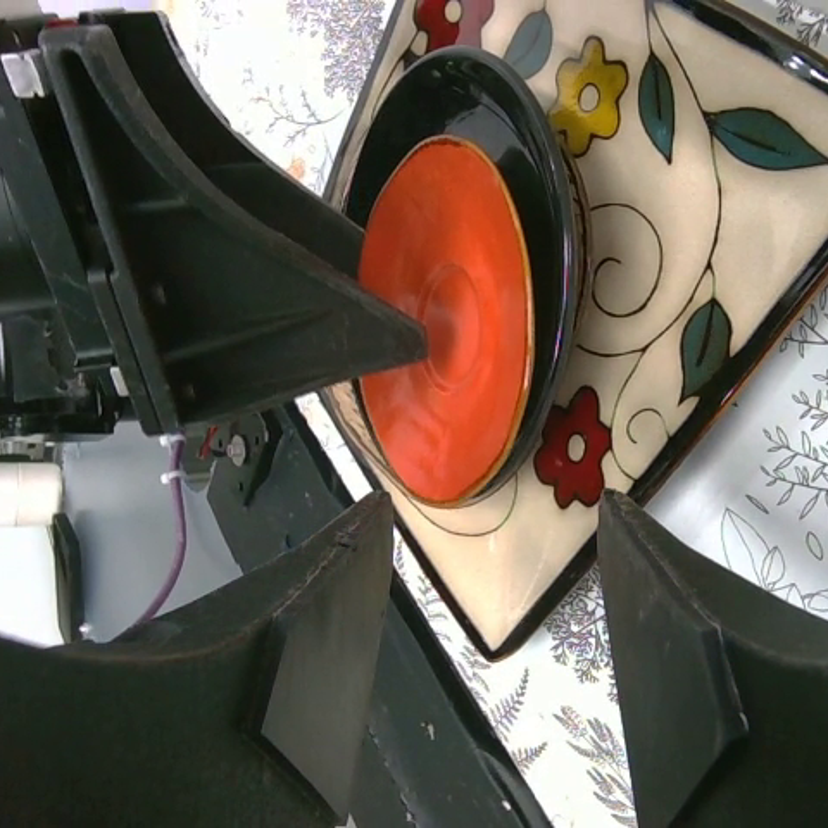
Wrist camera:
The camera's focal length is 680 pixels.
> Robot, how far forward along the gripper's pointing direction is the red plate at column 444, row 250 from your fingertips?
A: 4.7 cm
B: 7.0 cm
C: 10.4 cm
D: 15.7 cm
C
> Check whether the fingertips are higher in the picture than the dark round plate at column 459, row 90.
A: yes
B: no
B
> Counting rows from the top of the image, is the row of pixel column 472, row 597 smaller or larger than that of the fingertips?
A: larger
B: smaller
A
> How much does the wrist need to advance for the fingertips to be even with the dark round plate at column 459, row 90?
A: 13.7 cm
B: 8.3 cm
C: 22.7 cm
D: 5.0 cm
A
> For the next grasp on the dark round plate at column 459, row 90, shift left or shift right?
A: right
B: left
B
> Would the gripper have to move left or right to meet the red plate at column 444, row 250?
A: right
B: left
B
